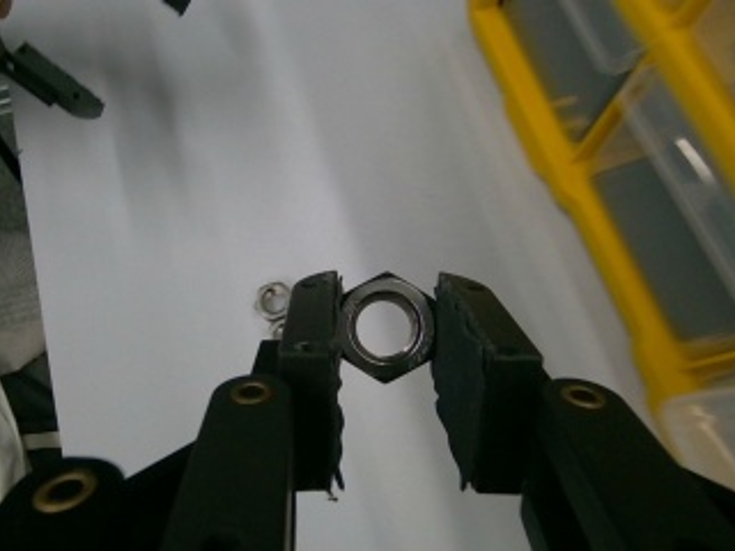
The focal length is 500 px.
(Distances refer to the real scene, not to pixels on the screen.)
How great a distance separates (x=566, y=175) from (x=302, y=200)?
15.3 centimetres

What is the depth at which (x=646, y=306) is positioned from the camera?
0.857 ft

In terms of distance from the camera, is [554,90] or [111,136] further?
[111,136]

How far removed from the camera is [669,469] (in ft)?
0.187

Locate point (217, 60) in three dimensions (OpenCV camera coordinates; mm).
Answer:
(-105, -150, 341)

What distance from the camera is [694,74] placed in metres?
0.194

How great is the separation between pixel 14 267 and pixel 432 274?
1.091 feet

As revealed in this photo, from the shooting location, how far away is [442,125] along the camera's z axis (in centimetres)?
32.3

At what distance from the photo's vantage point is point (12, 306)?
0.343 meters

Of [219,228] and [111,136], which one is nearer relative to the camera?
[219,228]

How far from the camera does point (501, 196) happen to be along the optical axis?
1.004ft

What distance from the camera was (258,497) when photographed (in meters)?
0.051

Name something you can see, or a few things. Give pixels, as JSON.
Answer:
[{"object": "steel hex nut", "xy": [384, 322]}]

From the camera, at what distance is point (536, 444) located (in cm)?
7.4

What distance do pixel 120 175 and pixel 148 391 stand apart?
14.1cm

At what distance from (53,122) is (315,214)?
0.633 ft

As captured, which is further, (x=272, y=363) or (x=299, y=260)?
(x=299, y=260)

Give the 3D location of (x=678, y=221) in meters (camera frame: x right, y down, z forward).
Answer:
(0.137, -0.024, 0.228)
